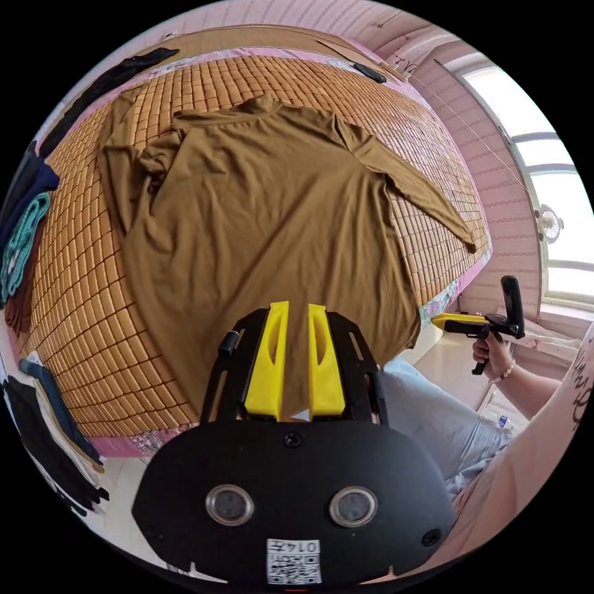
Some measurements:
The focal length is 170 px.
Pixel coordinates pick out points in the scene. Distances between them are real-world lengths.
Q1. Measure how far the point at (168, 418) and the point at (241, 307) are from each other.
A1. 23.6 cm

Q2. Give the depth of the point at (195, 366) relative to the camera.
A2. 21.7 cm

Q3. Can you see whether the point at (331, 252) or the point at (202, 336) is farther from the camera?
A3. the point at (331, 252)

